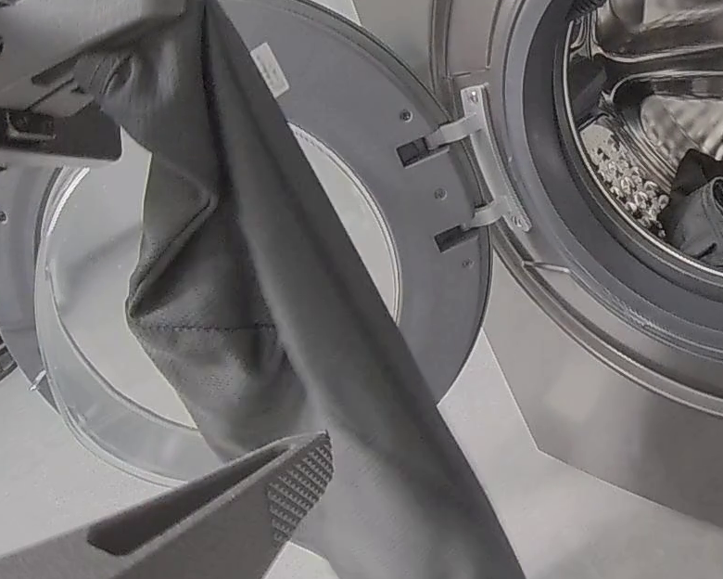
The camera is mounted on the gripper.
For this image, is the camera closer to the surface at 374,0 or not, when compared with the surface at 521,13?

No.

What's the camera depth reading for the surface at 116,38? A rough figure will do. Reply in plain English.

12 cm or so.

Check which of the surface at 602,350 and the surface at 520,25 is farther from the camera. Reply in plain English.

I think the surface at 602,350.

Is the surface at 618,150 more than 20 cm from where the picture was taken?

Yes.

what is distance between the surface at 618,150 and the surface at 374,0
A rough figure will do. Reply in plain English.

About 37 cm apart.

